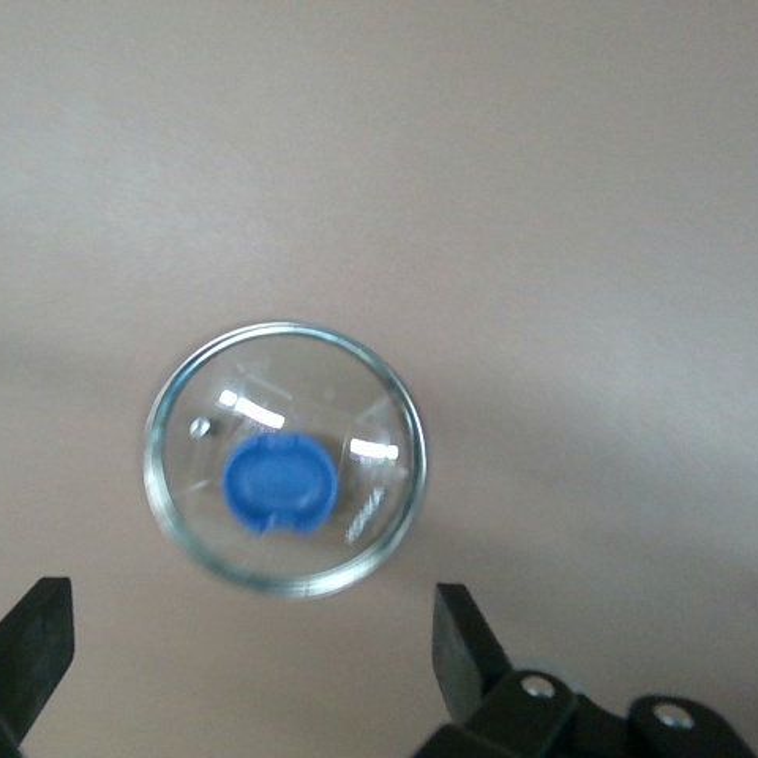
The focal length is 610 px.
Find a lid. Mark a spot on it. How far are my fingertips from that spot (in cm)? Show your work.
Where the fingertips would meet: pixel (253, 617), depth ≈ 16.4 cm
Lid: pixel (285, 465), depth ≈ 32.4 cm
Forward = object depth - fingertip depth = 32.4 - 16.4 = 16.0 cm
Right of the fingertips ≈ 0.6 cm
Down from the fingertips ≈ -2.0 cm
Straight-line distance = √(forward² + right² + down²) = √(16.0² + 0.6² + (-2.0)²) = 16.1 cm
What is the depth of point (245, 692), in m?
0.399
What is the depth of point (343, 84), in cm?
34.8
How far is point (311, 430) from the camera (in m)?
0.373
